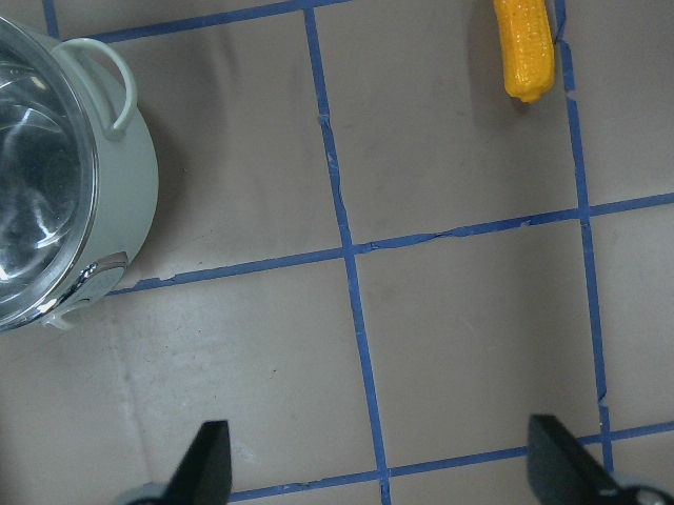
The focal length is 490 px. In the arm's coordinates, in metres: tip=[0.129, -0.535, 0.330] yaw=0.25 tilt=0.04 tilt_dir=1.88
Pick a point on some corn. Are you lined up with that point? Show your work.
Corn: pixel (528, 47)
Going straight down, the gripper lands at: (353, 294)
Error right in the image ≈ 0.153 m
Error up in the image ≈ 0.221 m
Image right, in the arm's axes = (cos(yaw), sin(yaw)) = (cos(0.25), sin(0.25)) = (0.969, 0.247)
Image up, in the arm's axes = (-sin(yaw), cos(yaw)) = (-0.247, 0.969)
Move = error right × image right + error up × image up = 0.153 × (0.969, 0.247) + 0.221 × (-0.247, 0.969) = (0.094, 0.252) m
New position = tip + move = (0.129, -0.535) + (0.094, 0.252) = (0.223, -0.283) m
Length of the move = √(0.094² + 0.252²) = 0.269 m
Lined up (within 0.02 m)? 0.269 ≥ 0.02, so no
